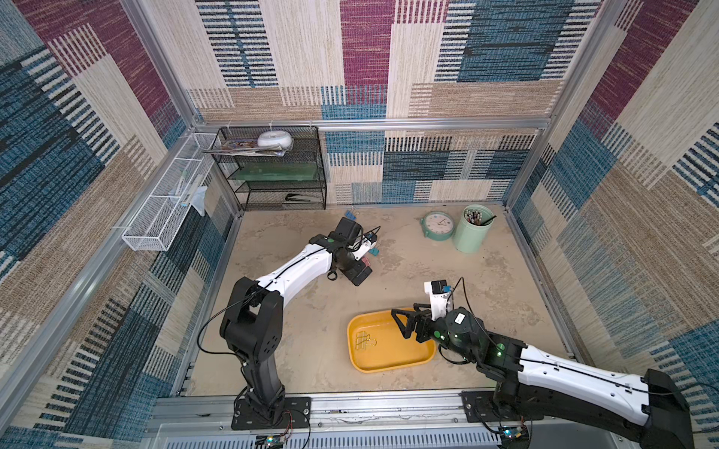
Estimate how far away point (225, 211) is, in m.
1.189
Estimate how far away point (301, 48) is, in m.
0.782
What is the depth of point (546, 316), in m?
0.926
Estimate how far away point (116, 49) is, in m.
0.665
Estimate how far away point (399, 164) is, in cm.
111.9
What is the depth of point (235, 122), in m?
0.946
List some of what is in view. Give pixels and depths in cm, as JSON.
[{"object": "mint green alarm clock", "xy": [435, 226], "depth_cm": 112.5}, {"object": "pens in cup", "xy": [475, 217], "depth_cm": 95.1}, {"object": "black mesh desk shelf", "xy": [268, 168], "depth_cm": 104.8}, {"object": "mint green pen cup", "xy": [470, 234], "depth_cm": 99.0}, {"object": "magazines on shelf top", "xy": [246, 146], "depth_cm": 93.3}, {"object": "white round tape dispenser", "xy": [271, 140], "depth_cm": 90.8}]
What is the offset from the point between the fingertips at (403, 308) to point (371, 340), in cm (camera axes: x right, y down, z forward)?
-8.0, 12.4, 10.8
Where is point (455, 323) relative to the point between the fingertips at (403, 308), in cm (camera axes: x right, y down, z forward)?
8.0, -2.0, -18.4
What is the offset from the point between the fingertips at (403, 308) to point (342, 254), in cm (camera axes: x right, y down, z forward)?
-15.7, -15.1, -7.6
